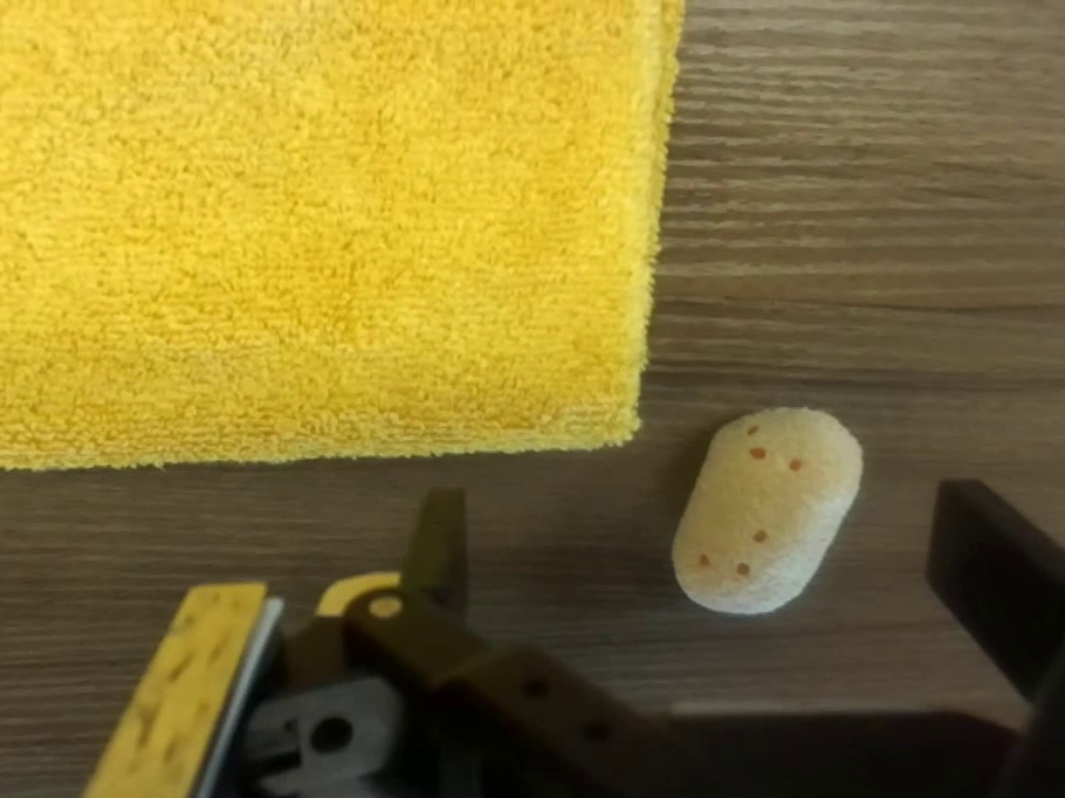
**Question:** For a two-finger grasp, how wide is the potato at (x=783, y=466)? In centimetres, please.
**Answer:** 3.9 cm.

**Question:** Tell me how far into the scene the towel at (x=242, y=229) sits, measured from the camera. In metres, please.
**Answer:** 0.206 m.

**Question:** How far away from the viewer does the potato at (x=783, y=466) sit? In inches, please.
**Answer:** 8.9 in.

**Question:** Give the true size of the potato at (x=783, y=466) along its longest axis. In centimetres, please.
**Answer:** 6.0 cm.

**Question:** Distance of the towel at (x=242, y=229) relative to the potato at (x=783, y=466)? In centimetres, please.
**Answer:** 14.8 cm.

